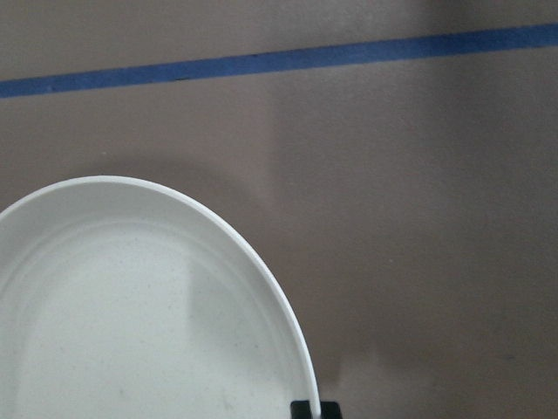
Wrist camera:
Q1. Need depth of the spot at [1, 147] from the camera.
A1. 22.9 cm

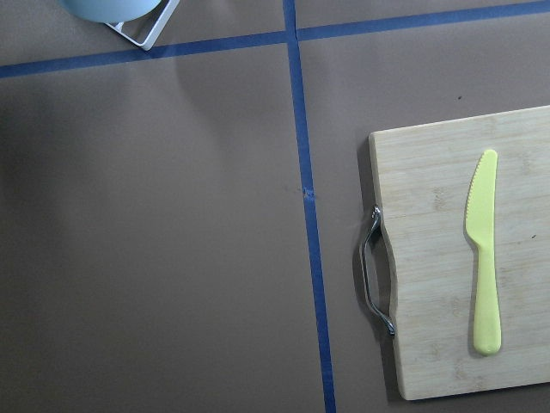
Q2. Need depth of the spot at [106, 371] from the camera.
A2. 35.6 cm

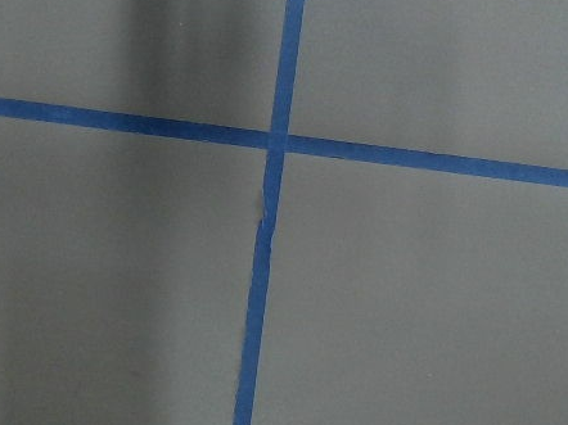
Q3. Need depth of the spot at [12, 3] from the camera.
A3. 31.8 cm

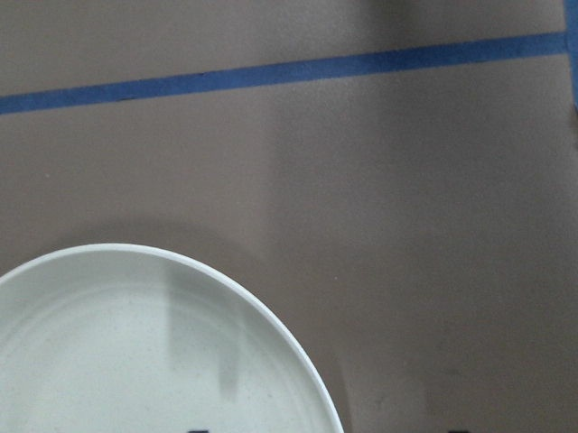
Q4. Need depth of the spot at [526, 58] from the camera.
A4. 18.1 cm

